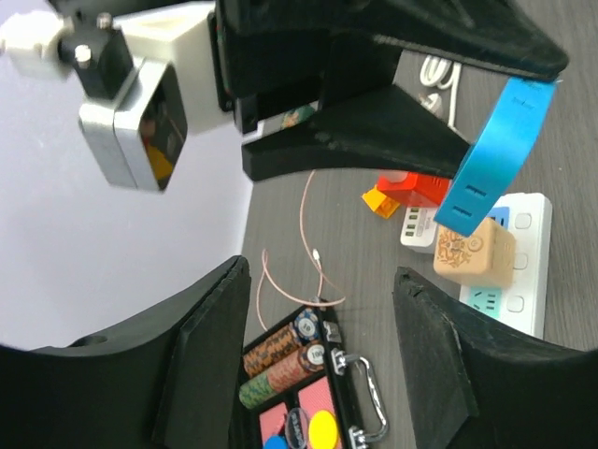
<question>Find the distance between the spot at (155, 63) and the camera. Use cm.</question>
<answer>15.9 centimeters.</answer>
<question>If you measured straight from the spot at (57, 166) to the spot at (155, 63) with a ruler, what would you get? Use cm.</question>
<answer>61.4 centimeters.</answer>
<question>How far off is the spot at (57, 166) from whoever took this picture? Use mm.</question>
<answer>675 millimeters.</answer>
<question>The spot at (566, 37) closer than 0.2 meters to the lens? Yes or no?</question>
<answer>No.</answer>
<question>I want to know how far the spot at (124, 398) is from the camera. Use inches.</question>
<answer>2.3 inches.</answer>
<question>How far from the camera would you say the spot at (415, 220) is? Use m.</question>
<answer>0.491 meters.</answer>
